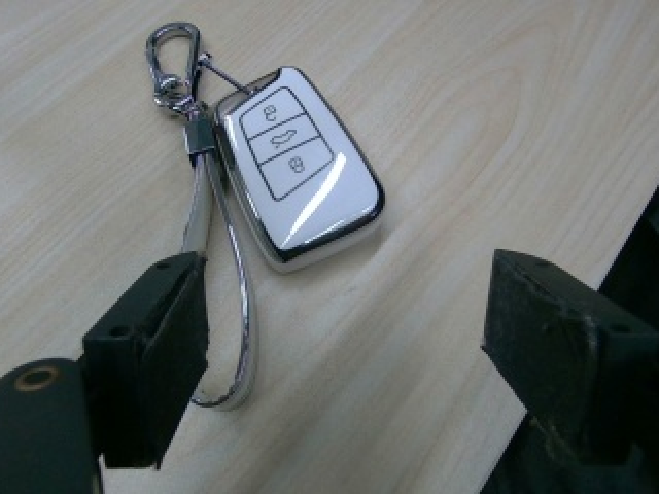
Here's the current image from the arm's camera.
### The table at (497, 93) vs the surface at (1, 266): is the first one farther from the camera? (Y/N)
Y

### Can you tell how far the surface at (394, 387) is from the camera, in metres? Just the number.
0.122

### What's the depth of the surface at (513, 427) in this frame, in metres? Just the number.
0.120

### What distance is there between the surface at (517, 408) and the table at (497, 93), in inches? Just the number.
4.3

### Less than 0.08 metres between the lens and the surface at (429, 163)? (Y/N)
N

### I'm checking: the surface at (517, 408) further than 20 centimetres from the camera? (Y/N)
N

